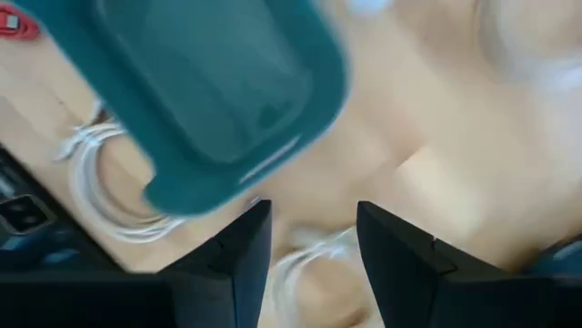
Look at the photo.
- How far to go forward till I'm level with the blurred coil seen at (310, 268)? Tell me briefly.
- 18.5 cm or so.
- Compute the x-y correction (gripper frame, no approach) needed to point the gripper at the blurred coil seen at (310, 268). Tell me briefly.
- Move 1.4 cm to the right and 18.1 cm down.
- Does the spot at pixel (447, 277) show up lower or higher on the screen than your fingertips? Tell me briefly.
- The spot at pixel (447, 277) is lower in the picture.
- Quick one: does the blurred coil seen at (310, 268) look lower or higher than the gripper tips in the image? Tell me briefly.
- The blurred coil seen at (310, 268) is lower in the image.
